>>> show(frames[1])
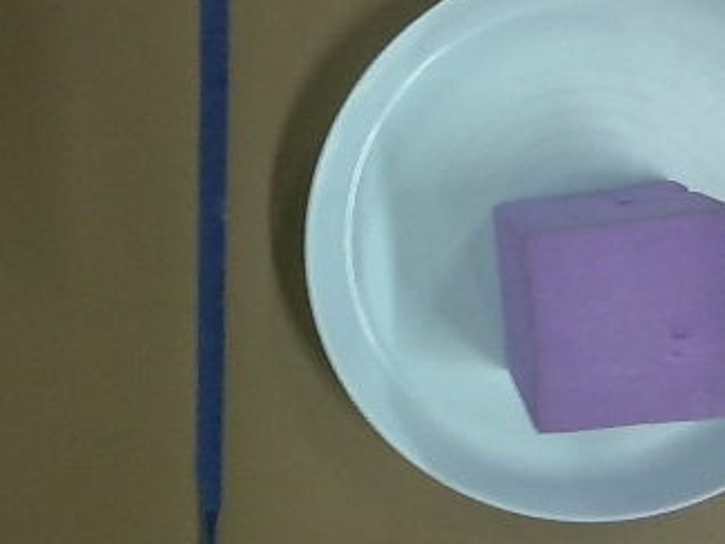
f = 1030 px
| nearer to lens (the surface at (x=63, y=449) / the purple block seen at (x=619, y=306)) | purple block seen at (x=619, y=306) |
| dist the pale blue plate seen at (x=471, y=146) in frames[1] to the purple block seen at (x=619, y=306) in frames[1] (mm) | 85 |
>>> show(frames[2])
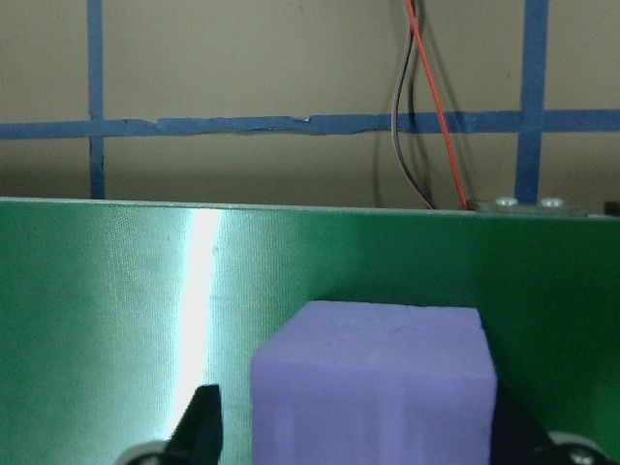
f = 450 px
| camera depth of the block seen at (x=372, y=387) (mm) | 118 |
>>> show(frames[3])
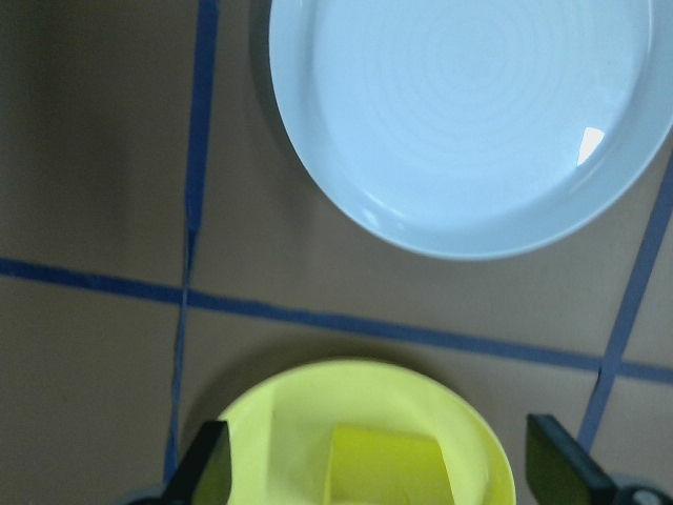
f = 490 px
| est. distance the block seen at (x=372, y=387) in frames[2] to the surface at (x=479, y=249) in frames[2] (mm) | 64 |
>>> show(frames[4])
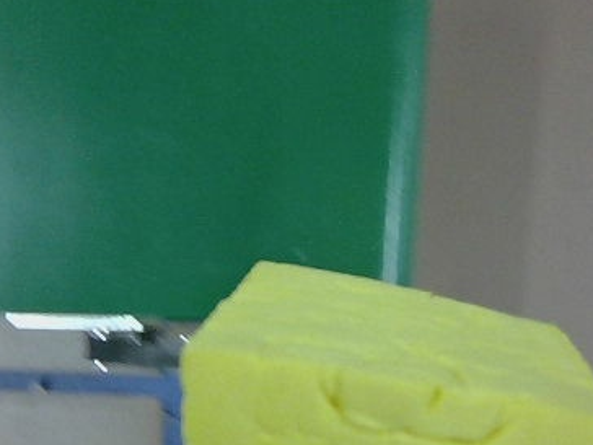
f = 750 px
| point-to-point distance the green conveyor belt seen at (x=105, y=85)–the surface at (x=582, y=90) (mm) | 179 |
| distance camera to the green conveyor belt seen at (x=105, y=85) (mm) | 244 |
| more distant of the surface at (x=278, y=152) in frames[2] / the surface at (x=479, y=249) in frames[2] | surface at (x=278, y=152) in frames[2] |
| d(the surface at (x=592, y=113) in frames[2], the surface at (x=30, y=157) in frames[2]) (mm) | 312 |
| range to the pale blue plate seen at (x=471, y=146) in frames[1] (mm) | 385 |
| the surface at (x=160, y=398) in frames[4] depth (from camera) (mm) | 328 |
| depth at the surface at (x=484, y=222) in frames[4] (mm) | 304 |
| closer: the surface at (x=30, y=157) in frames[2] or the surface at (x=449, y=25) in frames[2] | surface at (x=449, y=25) in frames[2] |
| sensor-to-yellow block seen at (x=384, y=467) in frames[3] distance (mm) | 272 |
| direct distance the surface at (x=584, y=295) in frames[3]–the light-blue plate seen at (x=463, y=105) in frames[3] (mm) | 122 |
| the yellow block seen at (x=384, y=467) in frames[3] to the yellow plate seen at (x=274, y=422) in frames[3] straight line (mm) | 69 |
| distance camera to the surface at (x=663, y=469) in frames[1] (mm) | 408 |
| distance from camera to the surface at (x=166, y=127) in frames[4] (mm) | 245 |
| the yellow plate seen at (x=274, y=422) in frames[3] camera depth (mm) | 291 |
